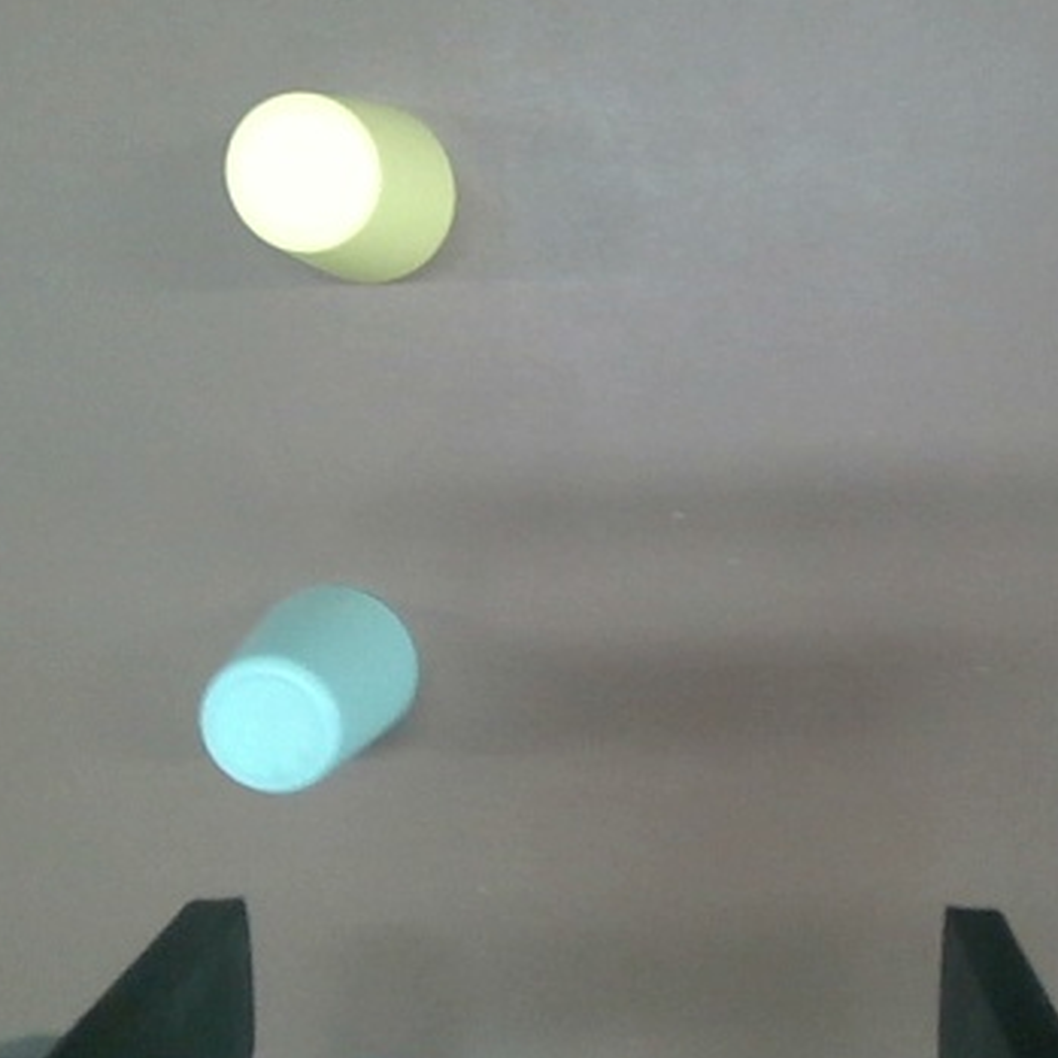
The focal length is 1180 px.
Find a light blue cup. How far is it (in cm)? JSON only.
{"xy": [319, 677], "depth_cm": 45.4}
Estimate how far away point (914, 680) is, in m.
0.532
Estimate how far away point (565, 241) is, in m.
0.504
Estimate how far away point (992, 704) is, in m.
0.533
